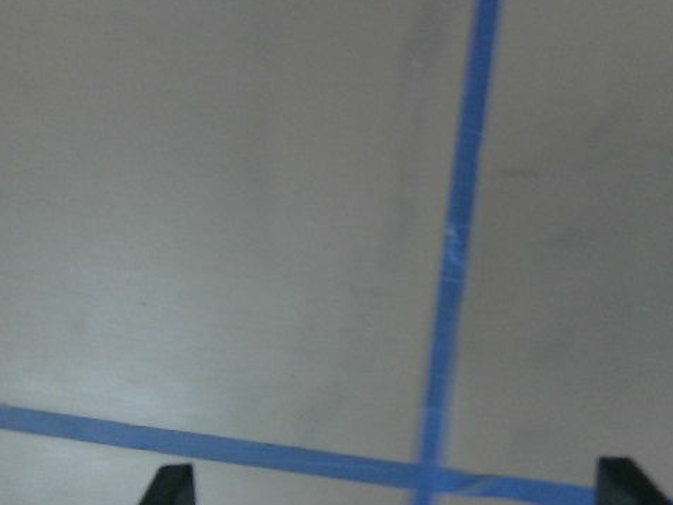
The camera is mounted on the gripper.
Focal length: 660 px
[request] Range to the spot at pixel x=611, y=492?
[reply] About 136 mm
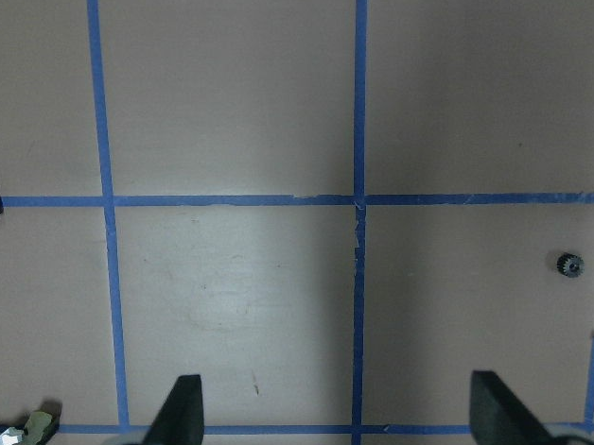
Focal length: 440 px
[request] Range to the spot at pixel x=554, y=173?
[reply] About 412 mm
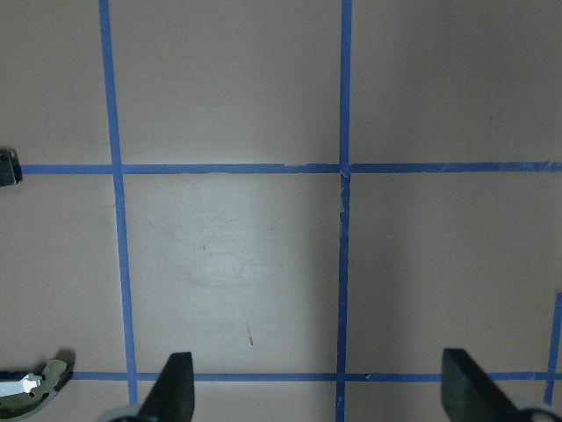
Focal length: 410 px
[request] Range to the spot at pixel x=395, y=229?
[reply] About 438 mm
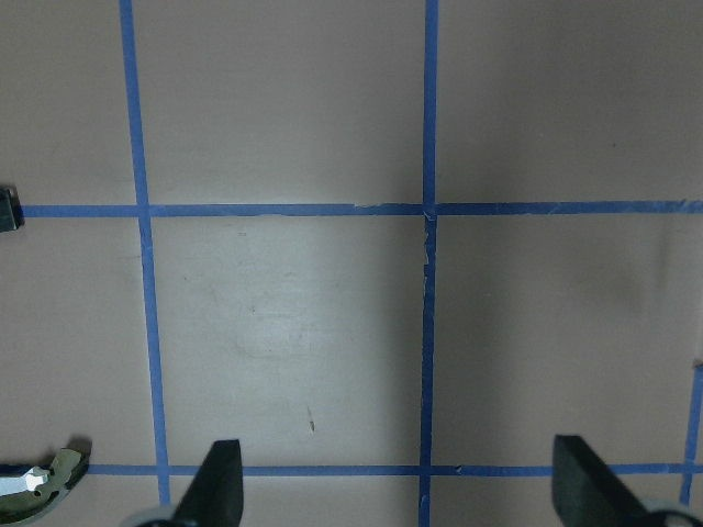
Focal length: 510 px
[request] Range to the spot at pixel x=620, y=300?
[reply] About 437 mm
